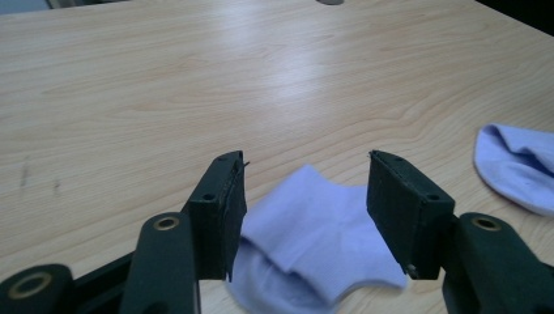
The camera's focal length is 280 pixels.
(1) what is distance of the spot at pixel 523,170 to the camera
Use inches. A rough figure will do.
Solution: 9 in
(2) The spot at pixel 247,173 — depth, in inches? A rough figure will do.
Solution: 9 in
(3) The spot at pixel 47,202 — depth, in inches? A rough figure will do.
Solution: 8 in
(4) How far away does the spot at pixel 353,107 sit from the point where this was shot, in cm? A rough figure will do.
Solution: 28 cm
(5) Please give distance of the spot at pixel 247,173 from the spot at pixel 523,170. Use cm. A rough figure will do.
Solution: 23 cm
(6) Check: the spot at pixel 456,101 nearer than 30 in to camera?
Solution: yes
